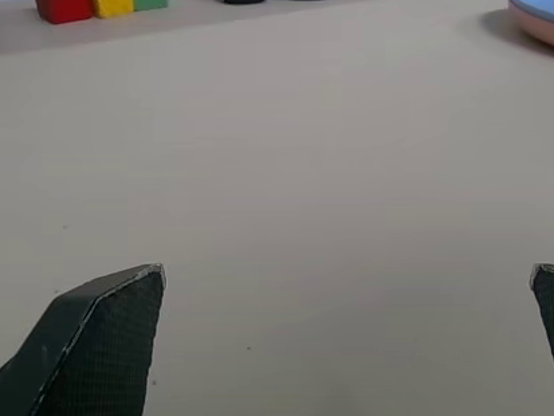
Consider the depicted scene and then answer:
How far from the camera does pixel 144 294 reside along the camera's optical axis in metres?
0.093

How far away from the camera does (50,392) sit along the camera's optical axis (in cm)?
6.1

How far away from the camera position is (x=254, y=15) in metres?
0.574

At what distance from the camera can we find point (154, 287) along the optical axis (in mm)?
99

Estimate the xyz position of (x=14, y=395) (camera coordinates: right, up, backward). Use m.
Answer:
(-0.030, -0.021, -0.060)

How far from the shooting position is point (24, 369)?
6.4 centimetres

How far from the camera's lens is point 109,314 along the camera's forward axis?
0.077 m

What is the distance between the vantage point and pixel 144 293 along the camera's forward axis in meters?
0.093

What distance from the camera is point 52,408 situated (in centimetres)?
6.1

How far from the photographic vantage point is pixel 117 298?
0.081 metres

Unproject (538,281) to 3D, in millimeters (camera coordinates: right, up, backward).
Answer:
(50, -14, -99)
